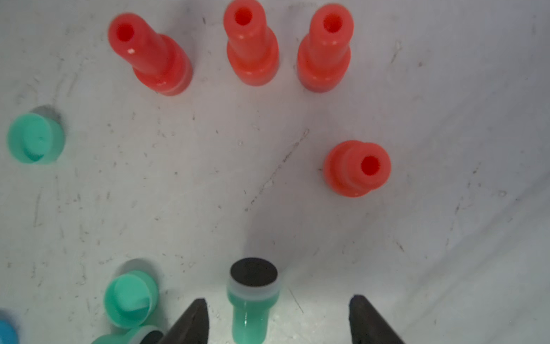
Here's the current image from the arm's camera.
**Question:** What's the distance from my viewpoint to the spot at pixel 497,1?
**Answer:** 12.9 cm

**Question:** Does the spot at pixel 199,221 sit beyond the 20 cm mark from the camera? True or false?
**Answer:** false

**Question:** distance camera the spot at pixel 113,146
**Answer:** 13.8 cm

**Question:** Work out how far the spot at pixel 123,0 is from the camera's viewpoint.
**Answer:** 14.0 cm

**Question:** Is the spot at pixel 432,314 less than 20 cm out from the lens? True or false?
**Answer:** true

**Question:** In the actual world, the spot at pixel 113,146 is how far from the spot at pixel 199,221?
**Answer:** 6.4 cm

